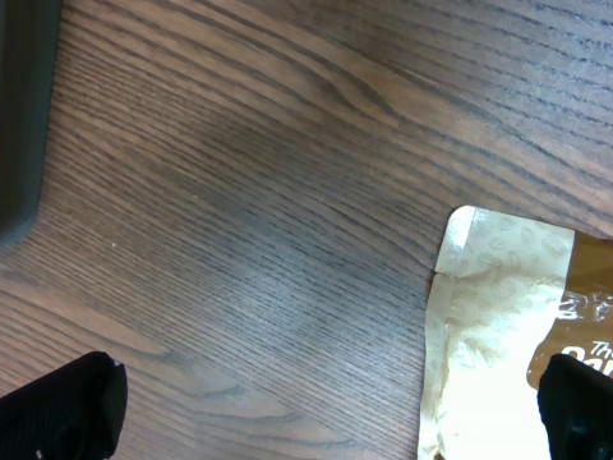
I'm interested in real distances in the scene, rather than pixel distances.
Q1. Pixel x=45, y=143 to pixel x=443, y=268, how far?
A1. 18.0 cm.

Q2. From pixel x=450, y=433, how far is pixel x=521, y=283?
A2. 8.3 cm.

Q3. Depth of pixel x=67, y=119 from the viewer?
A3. 18.0 cm.

